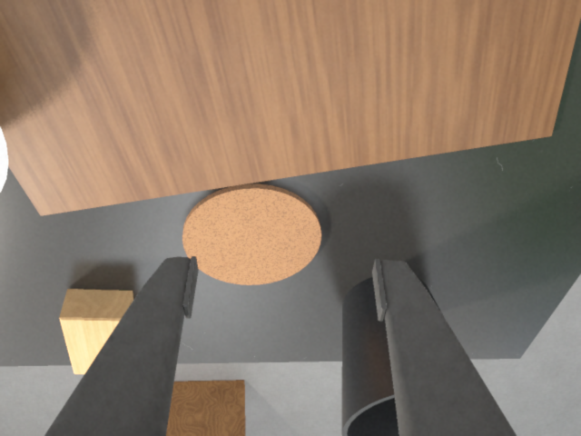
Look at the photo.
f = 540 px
Is the coaster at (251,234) found on the right side of the jaws from the camera's view? -> no
Tell me the along-axis distance from the gripper's tips to the point at (300,21). Tell me briefly. -> 0.147 m.
Quick check: fingertips to the coaster, along the approach axis, how far? Tell me briefly. -> Around 0.138 m to go.
0.3 m forward along the gripper axis — would that still leave it short of the block? -> no
